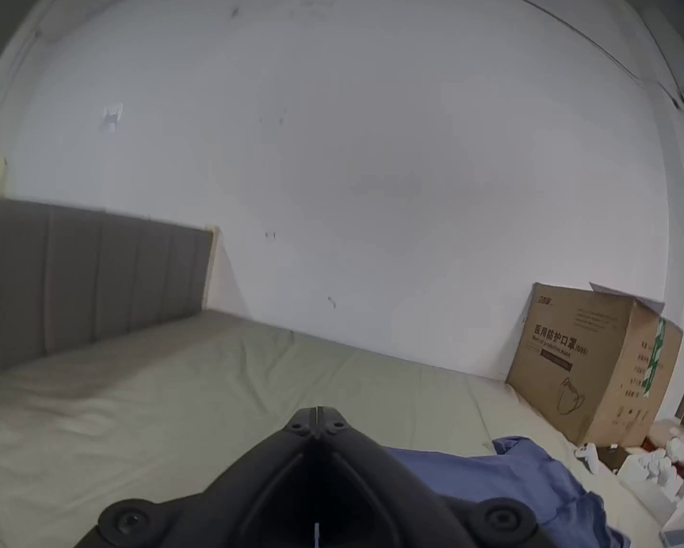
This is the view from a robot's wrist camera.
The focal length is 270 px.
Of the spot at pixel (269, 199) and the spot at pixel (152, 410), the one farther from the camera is the spot at pixel (269, 199).
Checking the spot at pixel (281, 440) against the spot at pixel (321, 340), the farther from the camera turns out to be the spot at pixel (321, 340).
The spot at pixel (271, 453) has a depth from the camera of 6.8 cm.
